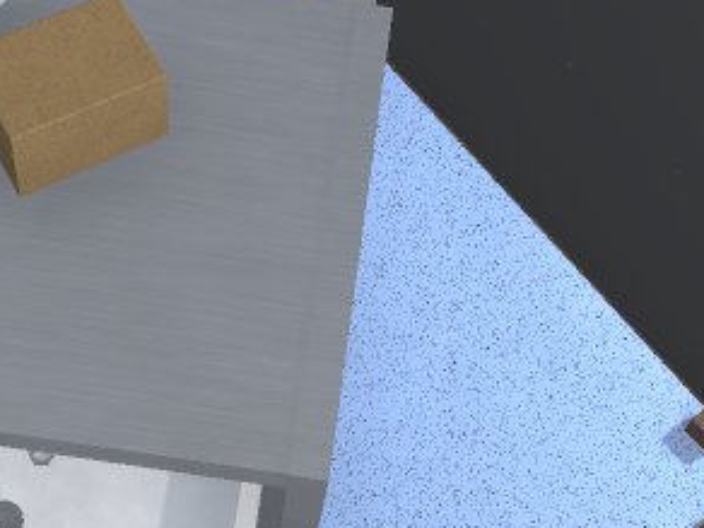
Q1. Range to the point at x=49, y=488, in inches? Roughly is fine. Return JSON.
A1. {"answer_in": 29}

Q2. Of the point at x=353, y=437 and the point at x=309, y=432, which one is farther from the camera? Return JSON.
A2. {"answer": "point at x=353, y=437"}

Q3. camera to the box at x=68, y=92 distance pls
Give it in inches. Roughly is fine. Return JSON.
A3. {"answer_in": 26}

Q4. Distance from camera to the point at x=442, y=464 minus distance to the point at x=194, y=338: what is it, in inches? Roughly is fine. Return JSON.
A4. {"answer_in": 10}

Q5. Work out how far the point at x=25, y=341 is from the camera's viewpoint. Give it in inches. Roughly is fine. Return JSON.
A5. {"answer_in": 26}

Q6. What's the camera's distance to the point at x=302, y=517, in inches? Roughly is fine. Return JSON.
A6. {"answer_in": 26}

